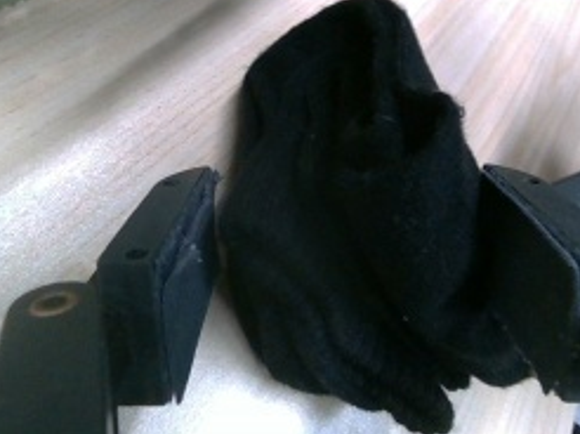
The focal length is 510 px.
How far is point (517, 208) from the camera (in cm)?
7.9
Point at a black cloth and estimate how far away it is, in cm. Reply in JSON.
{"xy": [371, 329], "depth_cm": 8.7}
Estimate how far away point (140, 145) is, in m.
0.105
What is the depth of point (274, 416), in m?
0.107
